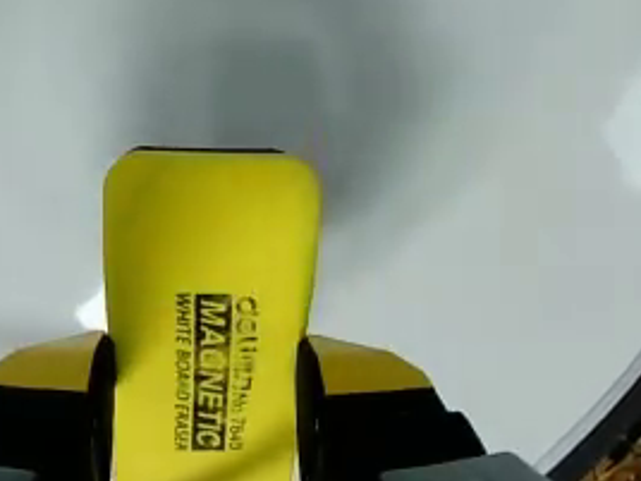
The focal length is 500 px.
- depth reading for the yellow eraser located at column 211, row 281: 10.9 cm
- closest between pixel column 13, row 372 and pixel column 393, row 27: Pixel column 13, row 372
- farther from lens, pixel column 237, row 470 or pixel column 142, row 233: Pixel column 237, row 470
